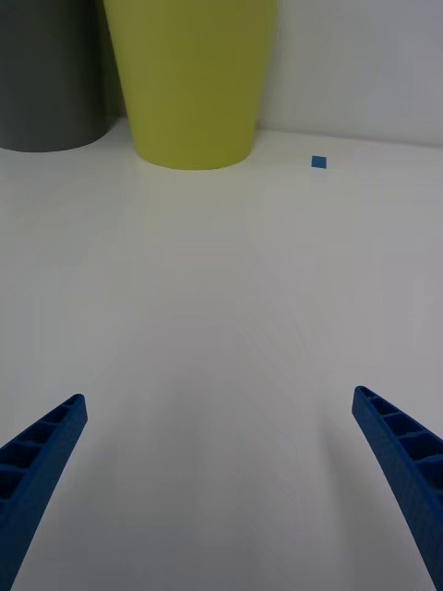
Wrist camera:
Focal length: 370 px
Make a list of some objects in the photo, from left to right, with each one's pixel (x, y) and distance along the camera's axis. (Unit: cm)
1. dark gray cup: [52, 98]; 42.0 cm
2. yellow-green cup: [192, 72]; 36.1 cm
3. small blue square: [317, 162]; 47.4 cm

